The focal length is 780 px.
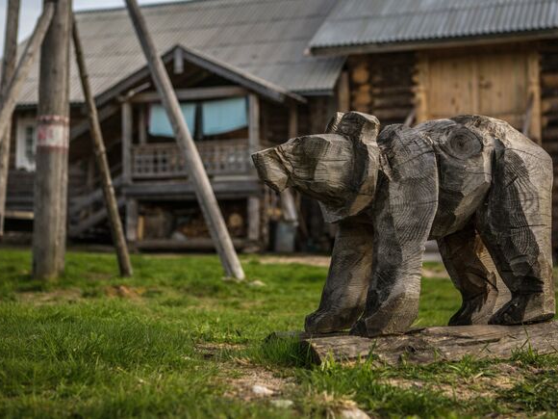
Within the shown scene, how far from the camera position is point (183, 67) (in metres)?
19.3

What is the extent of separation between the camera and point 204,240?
59.1ft

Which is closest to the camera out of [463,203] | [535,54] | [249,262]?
[463,203]

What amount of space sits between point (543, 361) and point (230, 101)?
15738mm

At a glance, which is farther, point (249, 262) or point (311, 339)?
point (249, 262)

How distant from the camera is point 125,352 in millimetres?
3984

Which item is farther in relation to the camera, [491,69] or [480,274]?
[491,69]

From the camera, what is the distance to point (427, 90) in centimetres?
1728

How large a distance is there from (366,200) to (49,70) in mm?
6381

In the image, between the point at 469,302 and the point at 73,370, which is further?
the point at 469,302

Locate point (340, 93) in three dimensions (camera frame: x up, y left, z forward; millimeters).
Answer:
(2731, -1446, 18347)

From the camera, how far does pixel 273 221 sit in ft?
61.8

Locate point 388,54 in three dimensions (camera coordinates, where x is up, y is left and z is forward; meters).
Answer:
(3.55, -2.50, 17.71)

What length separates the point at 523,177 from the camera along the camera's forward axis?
4.26 metres

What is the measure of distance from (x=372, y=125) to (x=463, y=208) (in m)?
0.68

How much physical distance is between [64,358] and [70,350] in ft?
0.32

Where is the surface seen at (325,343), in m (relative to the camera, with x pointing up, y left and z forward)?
(-0.68, -0.24, 3.93)

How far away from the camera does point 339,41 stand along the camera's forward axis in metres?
17.2

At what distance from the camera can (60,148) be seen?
9.34 m

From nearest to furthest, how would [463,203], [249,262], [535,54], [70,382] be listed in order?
[70,382] < [463,203] < [249,262] < [535,54]

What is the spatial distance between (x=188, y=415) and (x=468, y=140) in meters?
2.29

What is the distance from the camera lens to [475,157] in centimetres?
428

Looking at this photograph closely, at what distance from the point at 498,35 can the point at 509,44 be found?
0.90m
